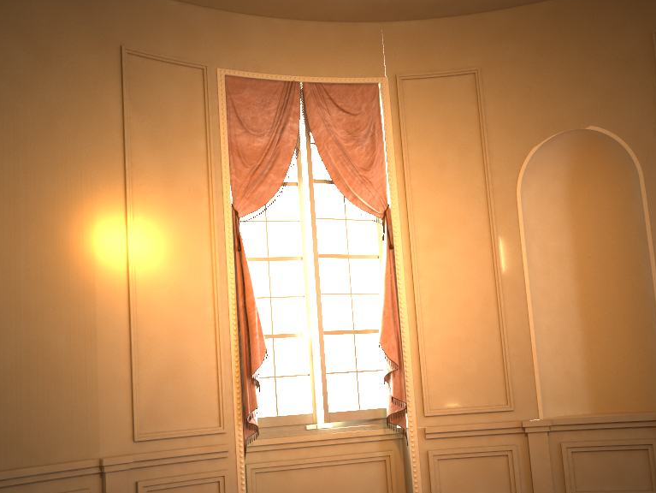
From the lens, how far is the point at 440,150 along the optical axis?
6.29 metres

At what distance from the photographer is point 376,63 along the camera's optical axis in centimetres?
643

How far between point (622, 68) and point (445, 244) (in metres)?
1.93

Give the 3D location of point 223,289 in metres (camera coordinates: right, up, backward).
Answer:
(-0.78, -0.32, -5.66)

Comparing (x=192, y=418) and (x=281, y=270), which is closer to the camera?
(x=192, y=418)

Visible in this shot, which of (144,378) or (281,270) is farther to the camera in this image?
(281,270)

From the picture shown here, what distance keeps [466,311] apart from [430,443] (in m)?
1.08

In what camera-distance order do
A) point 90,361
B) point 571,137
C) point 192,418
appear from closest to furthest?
1. point 90,361
2. point 192,418
3. point 571,137

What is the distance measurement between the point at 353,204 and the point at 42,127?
7.96 feet

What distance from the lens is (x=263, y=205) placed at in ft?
19.6

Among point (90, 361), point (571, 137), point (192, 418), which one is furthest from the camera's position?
point (571, 137)

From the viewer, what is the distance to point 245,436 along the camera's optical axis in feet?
18.3

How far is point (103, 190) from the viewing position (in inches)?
207

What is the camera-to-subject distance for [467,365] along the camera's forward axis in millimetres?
5954

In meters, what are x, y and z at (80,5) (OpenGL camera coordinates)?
(-1.73, 1.68, -5.41)

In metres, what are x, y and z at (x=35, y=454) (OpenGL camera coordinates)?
(-1.77, -1.26, -4.55)

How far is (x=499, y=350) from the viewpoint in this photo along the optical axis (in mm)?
5949

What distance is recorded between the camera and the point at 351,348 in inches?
239

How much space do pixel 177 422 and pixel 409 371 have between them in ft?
6.05

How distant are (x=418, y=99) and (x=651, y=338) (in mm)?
2661

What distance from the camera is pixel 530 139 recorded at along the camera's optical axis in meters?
6.19

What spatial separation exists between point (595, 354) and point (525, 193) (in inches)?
56.8

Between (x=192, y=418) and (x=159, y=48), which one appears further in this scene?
(x=159, y=48)
